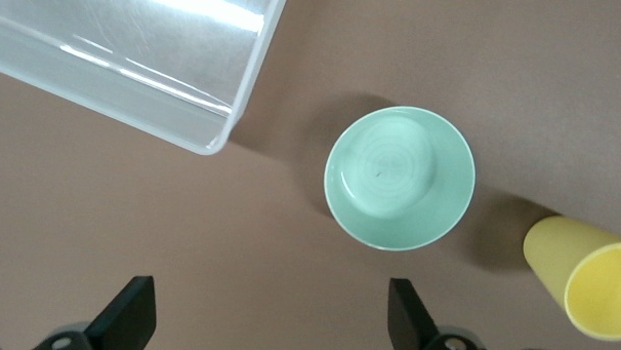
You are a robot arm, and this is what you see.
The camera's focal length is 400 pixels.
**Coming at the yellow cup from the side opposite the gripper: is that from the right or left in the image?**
right

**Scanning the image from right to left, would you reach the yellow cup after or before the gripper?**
before

